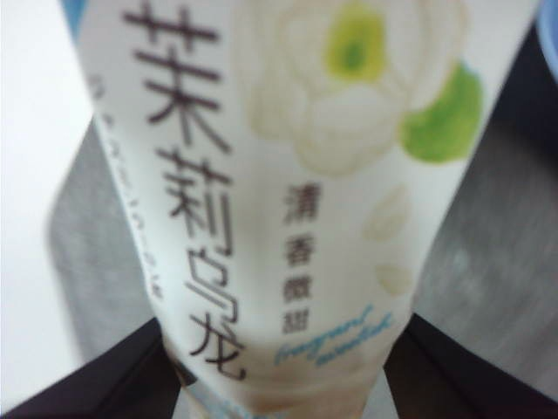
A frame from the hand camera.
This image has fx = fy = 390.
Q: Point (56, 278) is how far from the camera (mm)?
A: 642
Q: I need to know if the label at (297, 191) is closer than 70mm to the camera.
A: Yes.
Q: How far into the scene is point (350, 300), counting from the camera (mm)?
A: 67
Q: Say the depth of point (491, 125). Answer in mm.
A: 241
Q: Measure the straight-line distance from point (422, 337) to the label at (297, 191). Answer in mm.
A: 59
